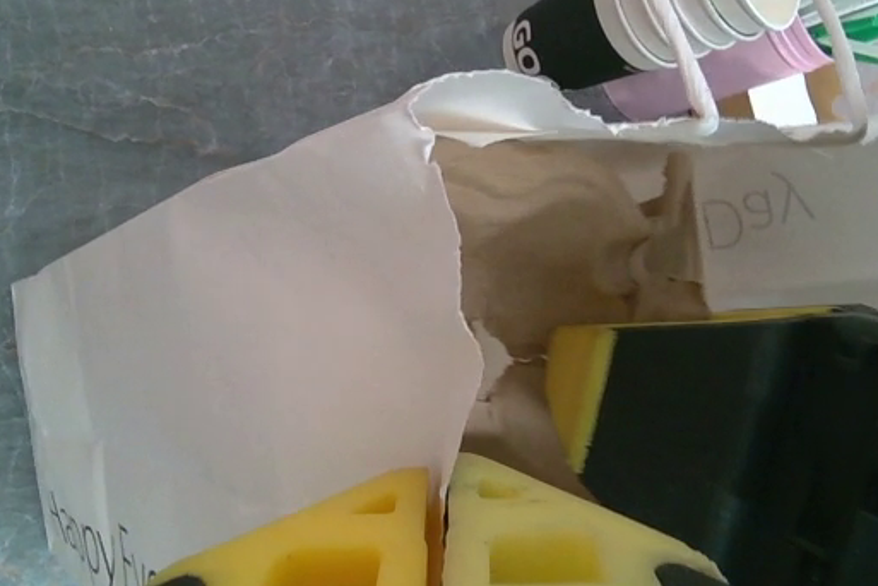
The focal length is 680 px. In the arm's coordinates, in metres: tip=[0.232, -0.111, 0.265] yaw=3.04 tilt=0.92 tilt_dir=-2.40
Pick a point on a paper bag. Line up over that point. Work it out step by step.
Paper bag: at (274, 341)
Spot straight below the gripper: (66, 409)
Gap right in the image ≈ -0.011 m, ignoring height (the point only appears right of the landing spot because of the viewpoint)
Gap up in the image ≈ 0.021 m
Image right, in the arm's axes = (cos(yaw), sin(yaw)) = (cos(3.04), sin(3.04)) = (-0.995, 0.101)
Image up, in the arm's axes = (-sin(yaw), cos(yaw)) = (-0.101, -0.995)
Move = gap right · image right + gap up · image up = -0.011 · (-0.995, 0.101) + 0.021 · (-0.101, -0.995) = (0.009, -0.022) m
New position = tip + move = (0.232, -0.111) + (0.009, -0.022) = (0.241, -0.133) m
Distance to move = √(0.009² + (-0.022)²) = 0.024 m
Lined up already (within 0.02 m)? 0.024 ≥ 0.02, so no
